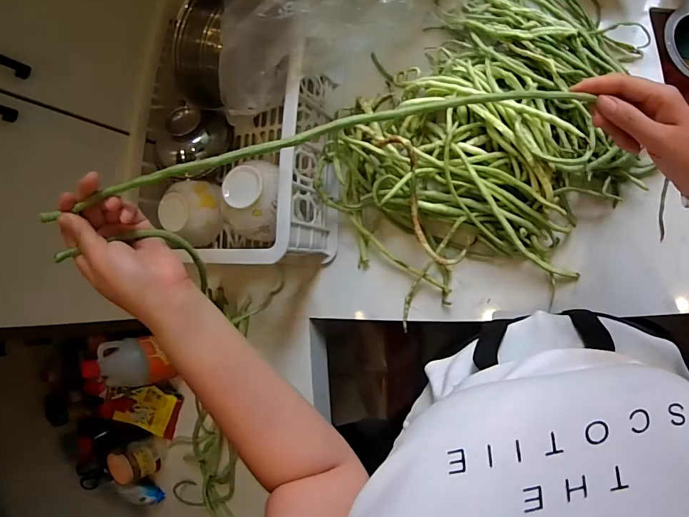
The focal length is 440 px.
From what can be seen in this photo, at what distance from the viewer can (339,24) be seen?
49.4 centimetres

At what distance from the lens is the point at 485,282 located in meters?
0.567

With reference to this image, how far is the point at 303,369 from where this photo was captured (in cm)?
68.8

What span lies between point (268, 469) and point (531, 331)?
308mm

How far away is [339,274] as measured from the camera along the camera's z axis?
0.663 metres

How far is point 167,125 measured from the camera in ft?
2.174

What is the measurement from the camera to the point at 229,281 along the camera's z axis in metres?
0.751

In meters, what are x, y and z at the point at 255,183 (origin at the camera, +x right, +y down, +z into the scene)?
(-0.122, -0.099, 0.577)

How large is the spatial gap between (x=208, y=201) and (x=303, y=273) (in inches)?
7.54

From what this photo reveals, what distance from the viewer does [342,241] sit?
660 mm

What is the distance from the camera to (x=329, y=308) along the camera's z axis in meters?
0.667

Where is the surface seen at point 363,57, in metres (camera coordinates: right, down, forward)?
(0.021, -0.333, 0.675)

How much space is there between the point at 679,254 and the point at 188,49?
0.847 m

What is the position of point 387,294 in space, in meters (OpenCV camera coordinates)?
(0.061, 0.052, 0.627)

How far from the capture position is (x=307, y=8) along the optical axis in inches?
18.62
